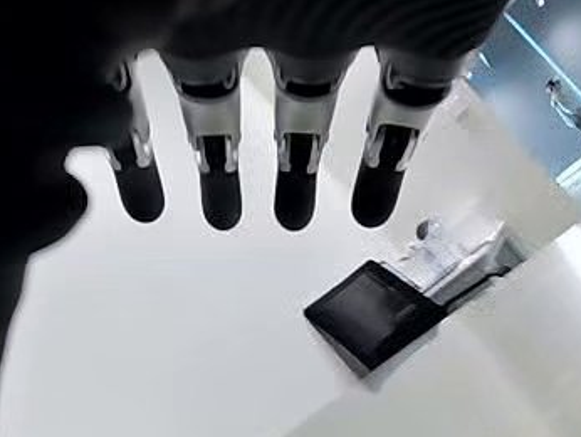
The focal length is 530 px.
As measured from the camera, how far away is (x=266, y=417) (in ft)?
3.240

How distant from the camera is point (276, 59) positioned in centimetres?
12.4

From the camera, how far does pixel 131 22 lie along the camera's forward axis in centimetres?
5.6

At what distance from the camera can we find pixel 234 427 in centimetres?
94.6

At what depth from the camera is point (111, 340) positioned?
3.122ft

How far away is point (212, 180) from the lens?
0.639ft

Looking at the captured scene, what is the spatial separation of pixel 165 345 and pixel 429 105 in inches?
36.90

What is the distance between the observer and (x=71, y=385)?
87.2 centimetres

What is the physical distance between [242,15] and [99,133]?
2.9 centimetres

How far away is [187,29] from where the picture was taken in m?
0.079

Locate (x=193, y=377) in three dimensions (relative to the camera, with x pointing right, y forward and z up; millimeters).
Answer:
(-185, 973, -302)

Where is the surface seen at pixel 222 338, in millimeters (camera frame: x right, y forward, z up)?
(-139, 1050, -243)

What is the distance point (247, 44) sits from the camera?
0.274 feet

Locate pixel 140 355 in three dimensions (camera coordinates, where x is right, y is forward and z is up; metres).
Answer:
(-0.284, 0.956, -0.255)
